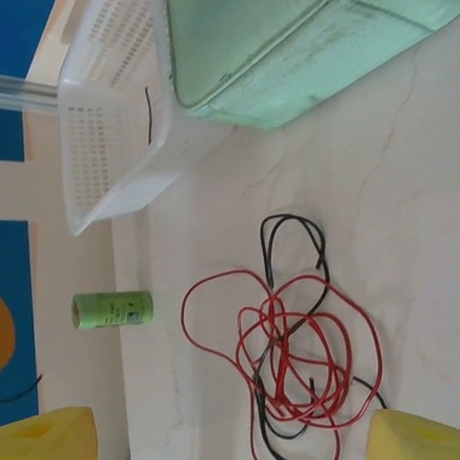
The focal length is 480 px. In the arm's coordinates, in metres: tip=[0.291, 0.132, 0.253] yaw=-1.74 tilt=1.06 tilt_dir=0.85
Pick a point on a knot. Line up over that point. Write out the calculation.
Knot: at (310, 360)
Where the gripper would land: right of the picture
Gap right in the picture ≈ -0.232 m
Gap up in the picture ≈ -0.053 m
Picture right, in the arm's axes = (cos(yaw), sin(yaw)) = (cos(-1.74), sin(-1.74)) = (-0.168, -0.986)
Picture up, in the arm's axes = (-sin(yaw), cos(yaw)) = (0.986, -0.168)
Move = gap right × picture right + gap up × picture up = -0.232 × (-0.168, -0.986) + (-0.053) × (0.986, -0.168) = (-0.013, 0.238) m
Target = tip + move = (0.291, 0.132) + (-0.013, 0.238) = (0.278, 0.370) m
Length of the move = √((-0.013)² + 0.238²) = 0.238 m
Lined up to begin with (within 0.02 m)? 0.238 ≥ 0.02, so no
